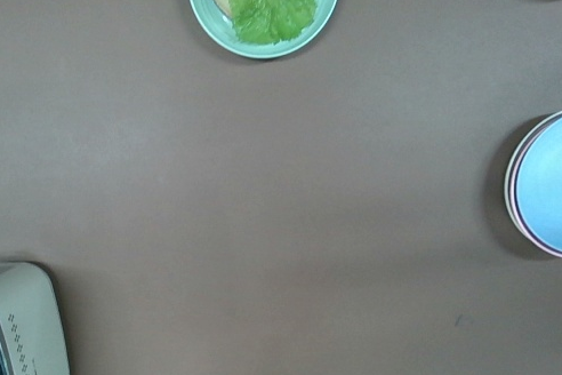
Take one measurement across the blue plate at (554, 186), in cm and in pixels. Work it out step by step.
Real size ≈ 16.2 cm
Edges: (548, 127), (548, 246)
Apparent size = 246 - 127 = 119 px
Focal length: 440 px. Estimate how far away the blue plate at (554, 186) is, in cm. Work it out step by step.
Distance from the camera = focal length × real size / apparent size = 440 × 16.2 / 119 = 59.9 cm
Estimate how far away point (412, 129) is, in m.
0.625
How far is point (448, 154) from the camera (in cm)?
63.0
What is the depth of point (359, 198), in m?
0.644
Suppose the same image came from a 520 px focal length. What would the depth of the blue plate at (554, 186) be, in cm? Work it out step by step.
Distance from the camera = focal length × real size / apparent size = 520 × 16.2 / 119 = 70.8 cm
